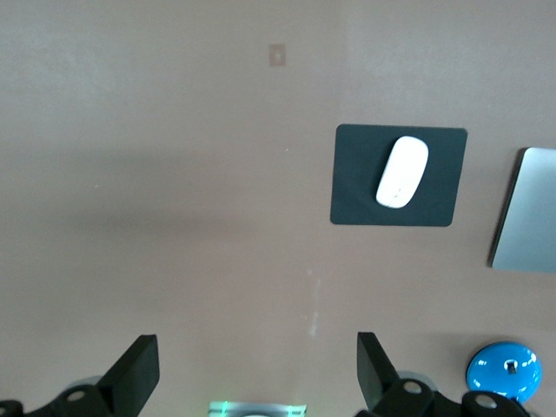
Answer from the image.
the depth at the white mouse?
A: 513 millimeters
B: 1274 millimeters
C: 808 millimeters
A
Compute the real length of the white mouse.
A: 112 millimeters
B: 171 millimeters
A
